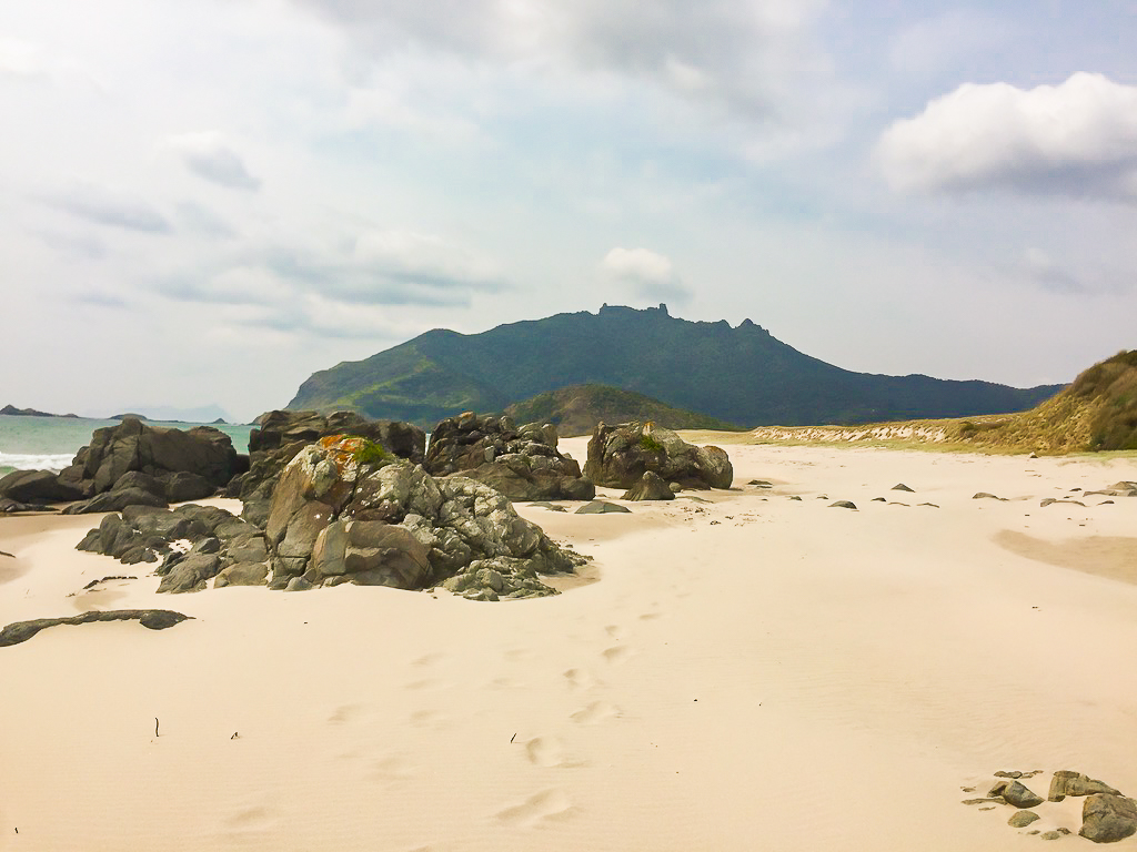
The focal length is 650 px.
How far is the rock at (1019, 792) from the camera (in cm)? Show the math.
Opposite edges: (995, 785), (1041, 803)
True size ≈ 28.6 cm
Size in pixels = √((1041 - 995)² + (803 - 785)²) = 49 px
Depth = focal length · true size / size in pixels = 650 · 28.6 / 49 = 379.4 cm
